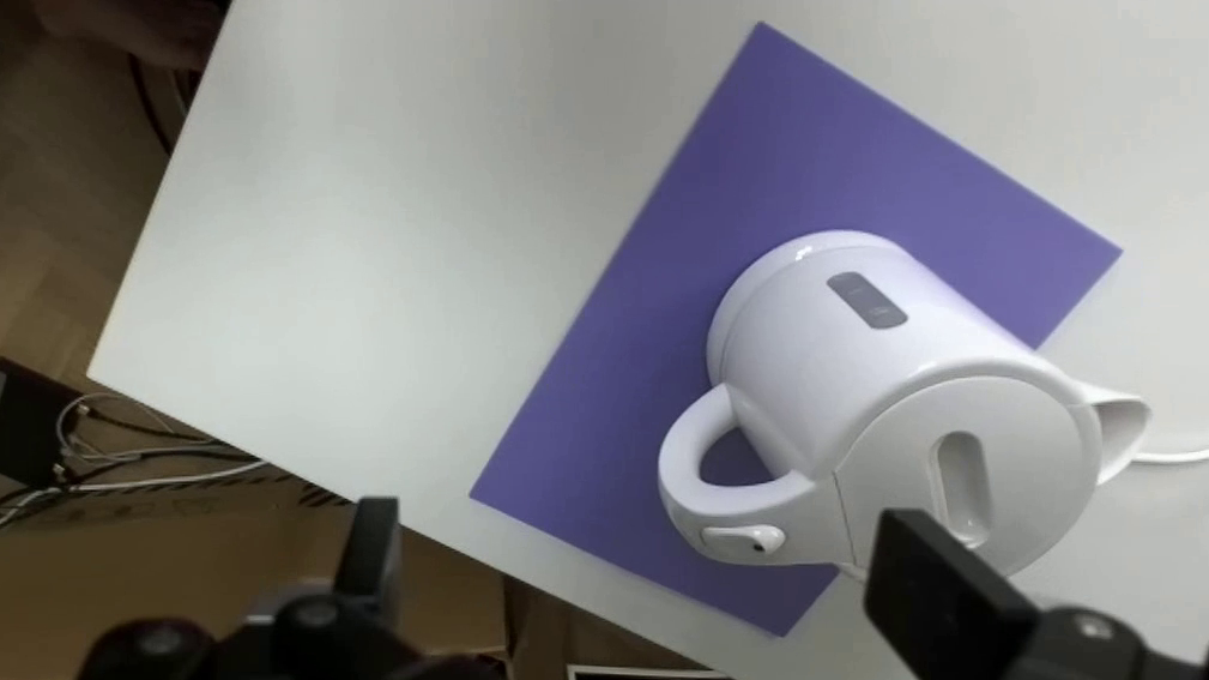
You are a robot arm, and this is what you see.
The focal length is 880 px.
would the kettle be more than 0.3 m across
no
I'd like the real length of the kettle, please. (Unit: m)
~0.206 m
